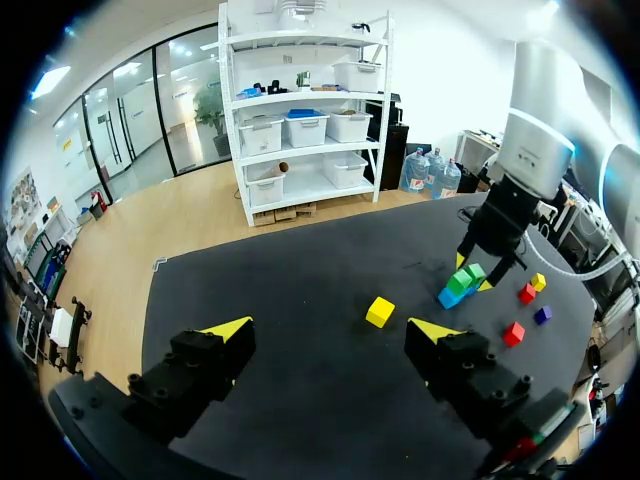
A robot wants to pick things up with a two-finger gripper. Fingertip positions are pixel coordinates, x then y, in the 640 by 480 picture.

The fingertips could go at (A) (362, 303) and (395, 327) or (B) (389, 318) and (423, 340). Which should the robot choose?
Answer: A

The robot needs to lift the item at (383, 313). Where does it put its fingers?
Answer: [[364, 306], [392, 323]]

